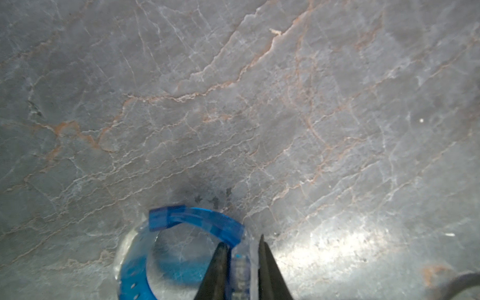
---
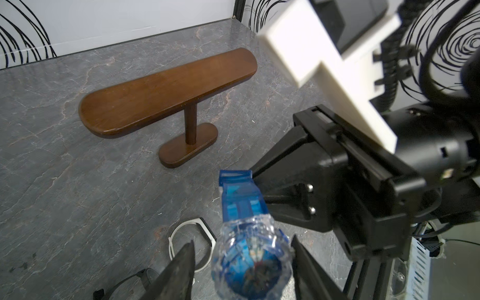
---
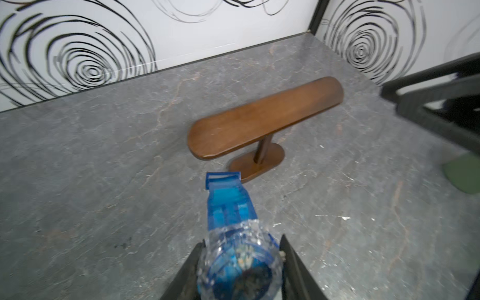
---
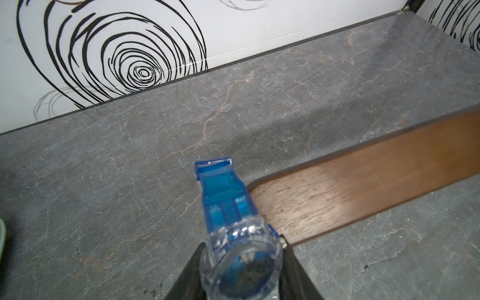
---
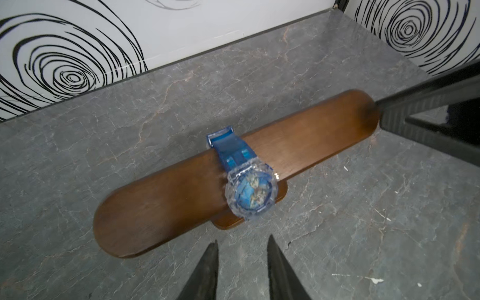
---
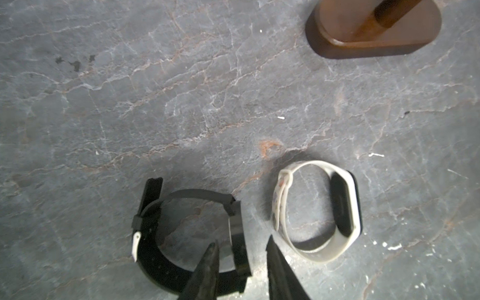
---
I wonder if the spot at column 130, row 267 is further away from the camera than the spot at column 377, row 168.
no
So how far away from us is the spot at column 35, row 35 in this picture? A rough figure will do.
12 cm from the camera.
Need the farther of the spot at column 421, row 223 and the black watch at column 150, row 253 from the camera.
The spot at column 421, row 223 sits farther back.
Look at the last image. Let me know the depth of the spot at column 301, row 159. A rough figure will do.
Its depth is about 14 cm.
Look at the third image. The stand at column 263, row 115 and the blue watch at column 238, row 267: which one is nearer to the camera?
The closer one is the blue watch.
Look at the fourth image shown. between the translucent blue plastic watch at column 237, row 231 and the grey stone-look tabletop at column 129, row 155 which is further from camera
The grey stone-look tabletop is the farther one.
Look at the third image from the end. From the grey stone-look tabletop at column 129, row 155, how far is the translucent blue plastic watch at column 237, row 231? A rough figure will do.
Just about 32 cm.
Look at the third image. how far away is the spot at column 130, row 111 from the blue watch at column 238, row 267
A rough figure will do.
Best guess: 43 cm.
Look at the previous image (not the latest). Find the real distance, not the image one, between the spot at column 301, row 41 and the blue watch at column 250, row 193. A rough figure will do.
approx 48 cm
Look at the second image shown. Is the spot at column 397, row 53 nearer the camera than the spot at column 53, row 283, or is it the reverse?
The spot at column 397, row 53 is closer.
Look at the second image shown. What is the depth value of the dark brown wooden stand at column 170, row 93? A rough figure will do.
About 21 cm.
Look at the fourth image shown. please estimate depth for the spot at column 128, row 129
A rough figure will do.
Close to 34 cm.
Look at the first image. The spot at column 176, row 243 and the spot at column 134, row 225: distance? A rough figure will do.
The distance is about 3 cm.
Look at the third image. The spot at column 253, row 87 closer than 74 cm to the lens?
yes
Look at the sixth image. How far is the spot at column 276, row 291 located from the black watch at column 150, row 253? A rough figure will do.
About 8 cm.
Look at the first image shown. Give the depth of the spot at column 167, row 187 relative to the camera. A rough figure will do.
Roughly 11 cm from the viewpoint.
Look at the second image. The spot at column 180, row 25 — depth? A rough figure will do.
Roughly 59 cm.
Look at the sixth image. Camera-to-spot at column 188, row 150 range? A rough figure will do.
Looks like 13 cm.
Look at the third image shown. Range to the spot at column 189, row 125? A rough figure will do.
I'd estimate 39 cm.
